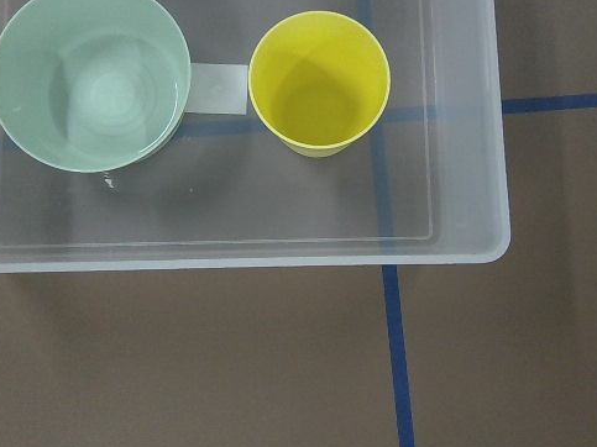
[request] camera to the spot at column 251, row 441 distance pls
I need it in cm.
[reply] 37.5 centimetres
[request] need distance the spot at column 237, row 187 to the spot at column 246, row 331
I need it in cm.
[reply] 9.5 centimetres
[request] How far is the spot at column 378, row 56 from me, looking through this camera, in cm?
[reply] 31.4 centimetres
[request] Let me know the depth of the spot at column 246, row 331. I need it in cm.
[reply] 38.0 centimetres
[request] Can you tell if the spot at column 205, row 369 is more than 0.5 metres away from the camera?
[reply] no
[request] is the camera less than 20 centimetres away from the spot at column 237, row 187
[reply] no
